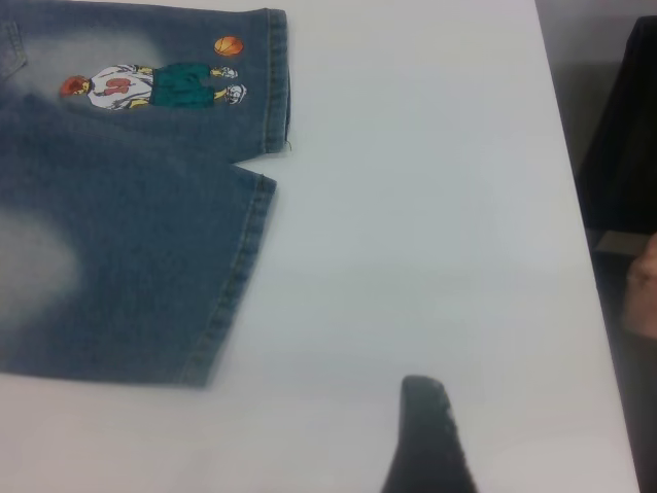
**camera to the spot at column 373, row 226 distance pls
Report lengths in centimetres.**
The depth is 50 cm.

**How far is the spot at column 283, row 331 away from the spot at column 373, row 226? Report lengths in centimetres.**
Around 12 cm.

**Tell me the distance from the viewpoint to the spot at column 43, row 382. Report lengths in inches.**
It's 17 in away.

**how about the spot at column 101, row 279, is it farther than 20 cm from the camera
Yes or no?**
yes

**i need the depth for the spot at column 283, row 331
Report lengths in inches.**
It's 18 in away.

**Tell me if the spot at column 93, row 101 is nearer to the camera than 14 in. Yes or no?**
no

